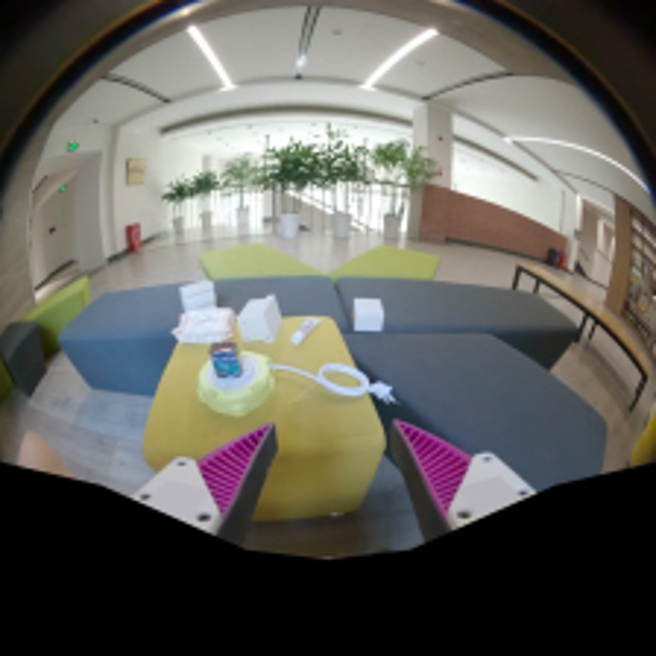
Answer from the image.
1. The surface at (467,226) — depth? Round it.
around 459cm
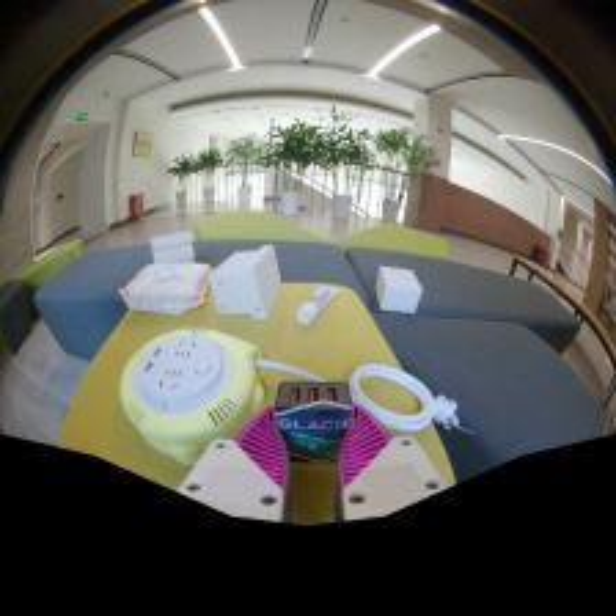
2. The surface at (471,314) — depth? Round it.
around 48cm
